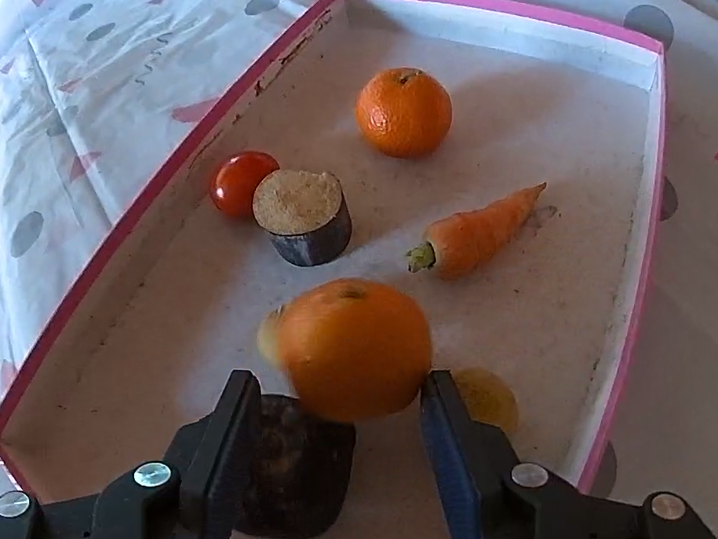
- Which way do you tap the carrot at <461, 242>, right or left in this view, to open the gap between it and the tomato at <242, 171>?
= right
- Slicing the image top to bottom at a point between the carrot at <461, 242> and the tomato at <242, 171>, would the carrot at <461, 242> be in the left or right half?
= right
